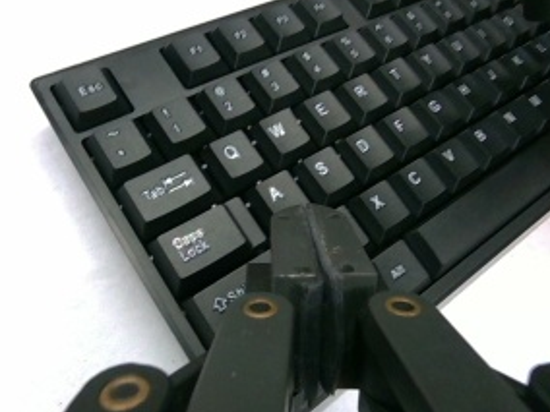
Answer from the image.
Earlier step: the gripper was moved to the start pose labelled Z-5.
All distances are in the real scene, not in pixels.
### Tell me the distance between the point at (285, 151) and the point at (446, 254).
0.062 metres or so.

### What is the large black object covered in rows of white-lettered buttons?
It is a computer keyboard.

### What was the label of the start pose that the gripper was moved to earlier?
Z-5

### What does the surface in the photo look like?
It is a plain, bright white surface.

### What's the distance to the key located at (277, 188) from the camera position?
About 0.130 metres from the camera.

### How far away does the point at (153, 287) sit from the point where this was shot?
About 0.114 metres from the camera.

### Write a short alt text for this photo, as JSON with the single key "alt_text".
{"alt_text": "A black robot gripper held over the left side of a black computer keyboard on a white surface"}

